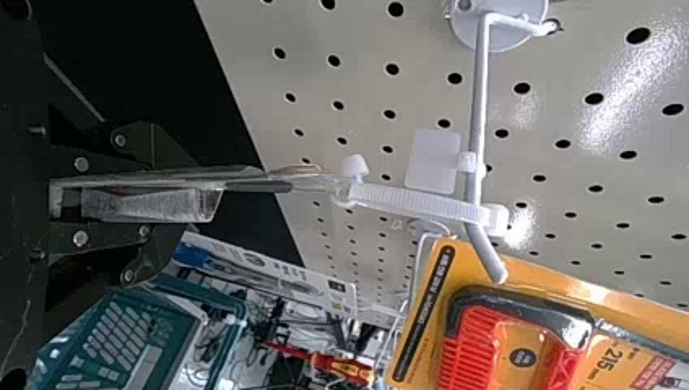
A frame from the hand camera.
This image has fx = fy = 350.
distance from camera to the white hook at (481, 98): 10.5 cm
distance from camera to the point at (389, 70): 17.1 cm
depth of the point at (177, 26): 19.1 cm
sensor-to-point at (51, 364) distance: 43.9 cm
range to the point at (421, 80): 16.7 cm
depth reading for the point at (476, 226): 8.3 cm
